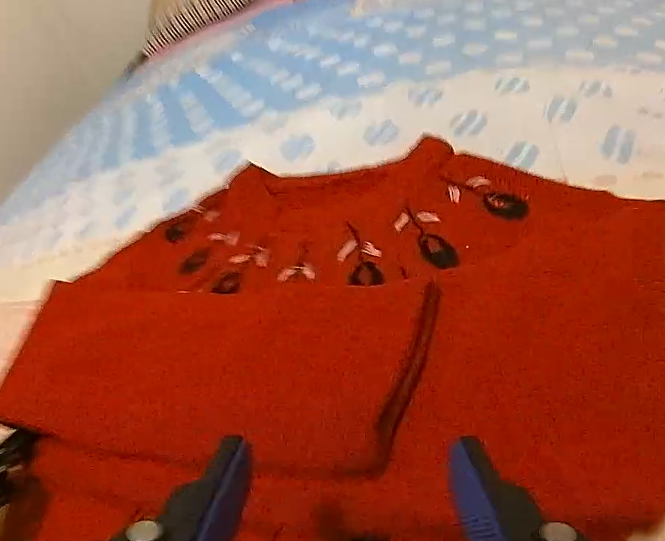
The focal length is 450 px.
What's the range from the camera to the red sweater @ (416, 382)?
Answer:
About 176 mm.
